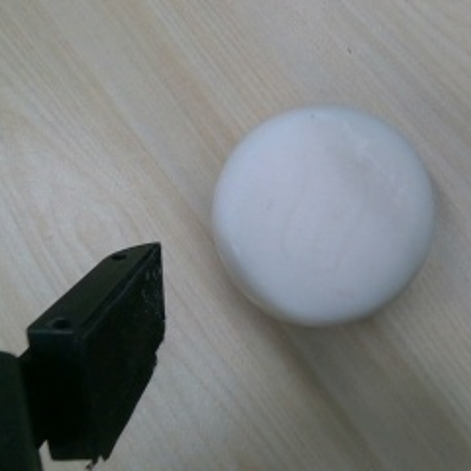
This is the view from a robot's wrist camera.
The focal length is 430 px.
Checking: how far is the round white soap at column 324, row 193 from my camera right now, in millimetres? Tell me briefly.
The camera is separated from the round white soap at column 324, row 193 by 118 mm.
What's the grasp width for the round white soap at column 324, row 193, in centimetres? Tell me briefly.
The round white soap at column 324, row 193 measures 6.1 cm across.
